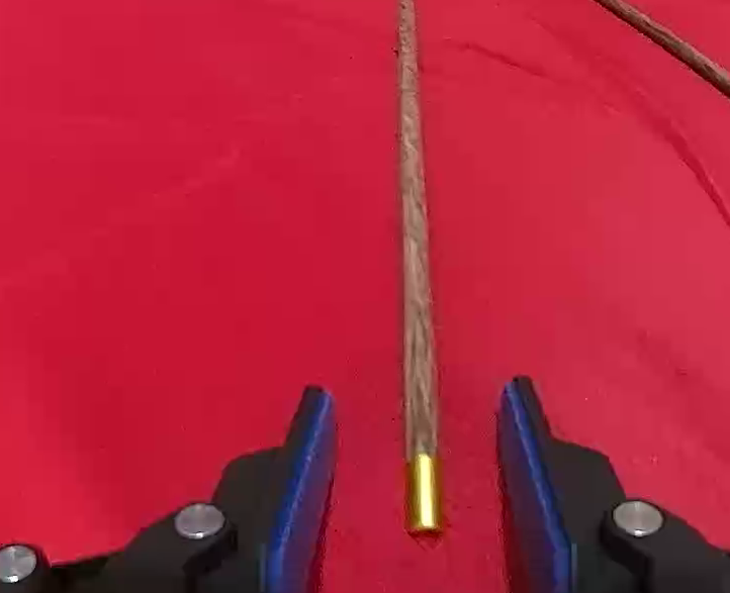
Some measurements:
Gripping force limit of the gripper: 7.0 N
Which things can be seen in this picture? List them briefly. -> Two brown sticks, red cloth, gripper jaws
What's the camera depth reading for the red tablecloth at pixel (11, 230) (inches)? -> 7.1 inches.
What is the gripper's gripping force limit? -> 7.0 N
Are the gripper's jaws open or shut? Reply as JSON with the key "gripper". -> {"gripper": "open"}
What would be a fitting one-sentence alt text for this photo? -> A gripper's open jaws sit on either side of the gold-tipped end of a thin wooden stick on red fabric.
